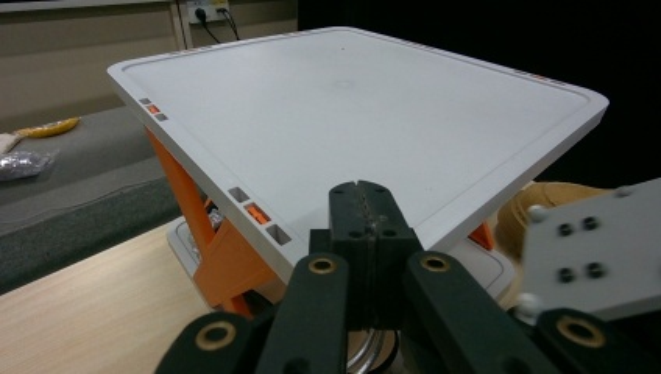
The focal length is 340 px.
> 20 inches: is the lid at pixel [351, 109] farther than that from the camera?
no
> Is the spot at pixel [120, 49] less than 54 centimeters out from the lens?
no
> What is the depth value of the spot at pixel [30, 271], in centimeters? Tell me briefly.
The z-distance from the camera to the spot at pixel [30, 271] is 106.0 centimeters.
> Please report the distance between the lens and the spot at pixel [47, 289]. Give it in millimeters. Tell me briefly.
The spot at pixel [47, 289] has a depth from the camera of 288 millimeters.
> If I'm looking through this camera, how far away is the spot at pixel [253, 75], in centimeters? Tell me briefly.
The spot at pixel [253, 75] lies at roughly 23.6 centimeters from the camera.
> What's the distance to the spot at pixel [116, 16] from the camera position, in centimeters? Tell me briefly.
From the lens, the spot at pixel [116, 16] is about 114.3 centimeters away.
